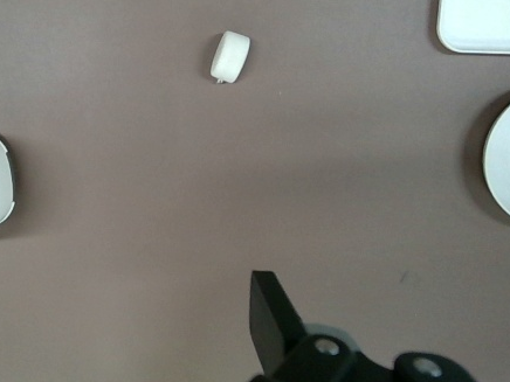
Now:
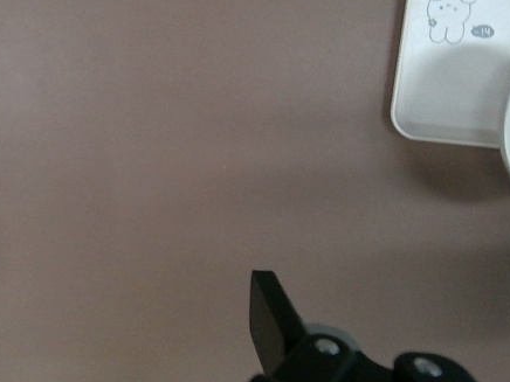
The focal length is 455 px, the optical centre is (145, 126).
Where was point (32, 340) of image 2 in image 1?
[108, 268]
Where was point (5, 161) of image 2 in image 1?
[74, 101]
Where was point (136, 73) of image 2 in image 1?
[192, 9]
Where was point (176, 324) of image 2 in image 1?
[242, 244]
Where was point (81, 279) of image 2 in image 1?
[151, 208]
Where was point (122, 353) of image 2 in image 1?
[193, 275]
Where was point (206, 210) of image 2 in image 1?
[265, 135]
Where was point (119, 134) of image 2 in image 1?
[180, 68]
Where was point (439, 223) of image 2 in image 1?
[488, 134]
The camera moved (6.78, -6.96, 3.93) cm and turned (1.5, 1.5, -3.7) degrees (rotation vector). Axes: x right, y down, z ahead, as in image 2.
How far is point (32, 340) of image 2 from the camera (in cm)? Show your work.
In image 1: (108, 268)
Lens distortion: small
With the camera's turn undone = (108, 268) rotated by (-1.5, -1.5, 3.7) degrees = (86, 278)
Shift in y = 278 − 340 = -62 px
Pixels from centre = 278 − 126 = 152 px
Depth = (focal length × move down − pixels from centre × move ahead) / shift = (455 × (-6.96) − 152 × 3.93) / (-62) = (-3166.8 − 597.36) / (-62) = -3764.16 / (-62) = 60.7 cm
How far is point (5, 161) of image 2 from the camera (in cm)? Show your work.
In image 1: (74, 101)
Lens distortion: small
With the camera's turn undone = (74, 101) rotated by (-1.5, -1.5, 3.7) degrees = (63, 108)
Shift in x = 63 − 5 = 58 px
Pixels from centre = 63 − 145 = -82 px
Depth = (focal length × move right − pixels from centre × move ahead) / shift = (455 × 6.78 − (-82) × 3.93) / 58 = (3084.9 − (-322.26)) / 58 = 3407.16 / 58 = 58.7 cm
